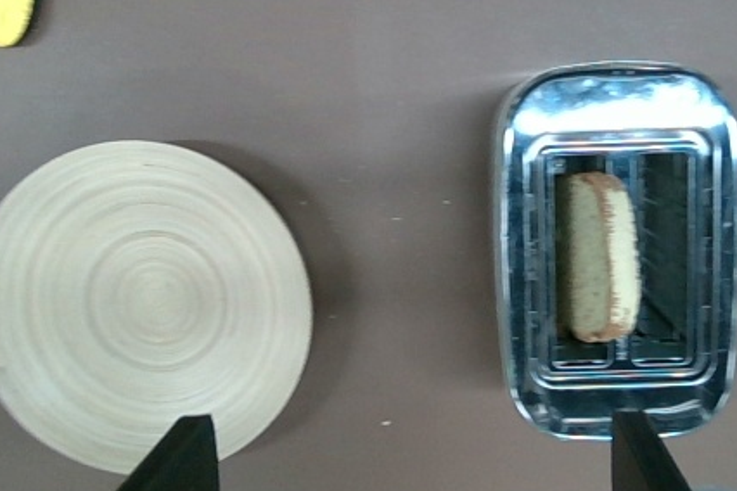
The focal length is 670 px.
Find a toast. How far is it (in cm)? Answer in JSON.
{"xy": [599, 258], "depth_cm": 40.0}
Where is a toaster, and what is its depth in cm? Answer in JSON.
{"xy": [704, 282], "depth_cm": 43.7}
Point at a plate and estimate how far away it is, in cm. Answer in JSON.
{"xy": [142, 305], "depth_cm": 61.3}
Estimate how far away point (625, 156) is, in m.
0.426
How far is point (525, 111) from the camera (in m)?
0.423
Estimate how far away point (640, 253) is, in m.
0.525
